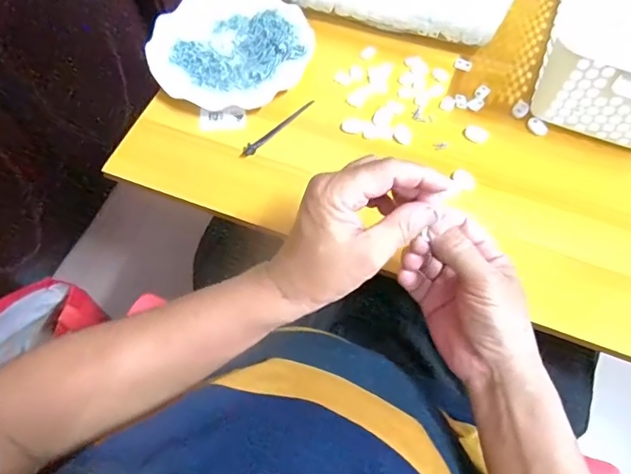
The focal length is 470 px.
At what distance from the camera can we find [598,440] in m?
0.954

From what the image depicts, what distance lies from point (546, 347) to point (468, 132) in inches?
9.73

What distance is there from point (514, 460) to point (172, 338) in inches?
9.55

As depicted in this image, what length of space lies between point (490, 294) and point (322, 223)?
0.123 meters

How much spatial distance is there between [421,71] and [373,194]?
0.967 ft

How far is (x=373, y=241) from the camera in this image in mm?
309

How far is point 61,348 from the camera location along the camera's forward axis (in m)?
0.324

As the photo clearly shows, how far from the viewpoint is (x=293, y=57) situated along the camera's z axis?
1.757ft

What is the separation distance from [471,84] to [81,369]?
476 millimetres

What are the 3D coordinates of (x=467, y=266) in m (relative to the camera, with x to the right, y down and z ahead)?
(0.104, 0.020, 0.320)

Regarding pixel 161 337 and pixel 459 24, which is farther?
pixel 459 24

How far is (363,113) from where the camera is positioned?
516mm

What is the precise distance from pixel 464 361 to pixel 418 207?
0.379ft

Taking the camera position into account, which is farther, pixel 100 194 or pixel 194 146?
pixel 100 194

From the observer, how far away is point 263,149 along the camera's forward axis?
19.70 inches

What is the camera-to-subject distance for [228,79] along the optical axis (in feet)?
1.747

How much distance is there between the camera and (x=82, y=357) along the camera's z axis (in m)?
0.322

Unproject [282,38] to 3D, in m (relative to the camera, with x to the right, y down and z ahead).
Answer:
(-0.038, -0.232, 0.544)

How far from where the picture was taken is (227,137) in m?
0.509

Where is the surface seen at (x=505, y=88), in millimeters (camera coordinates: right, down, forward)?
(221, -173, 532)

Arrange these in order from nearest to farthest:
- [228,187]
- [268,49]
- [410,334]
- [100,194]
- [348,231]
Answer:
[348,231], [410,334], [228,187], [268,49], [100,194]

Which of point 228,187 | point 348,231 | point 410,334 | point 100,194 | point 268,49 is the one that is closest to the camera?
point 348,231

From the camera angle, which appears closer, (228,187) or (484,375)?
(484,375)
